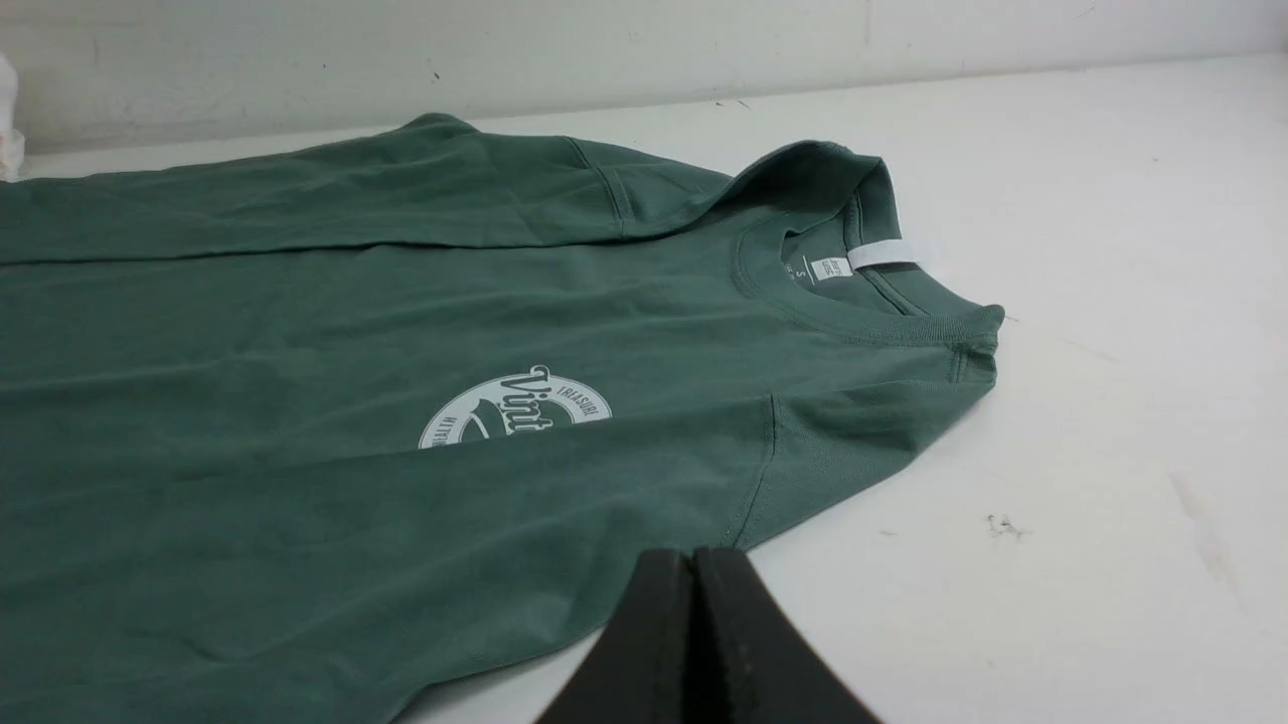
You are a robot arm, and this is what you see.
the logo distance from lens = 16.8in
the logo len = 2.9in
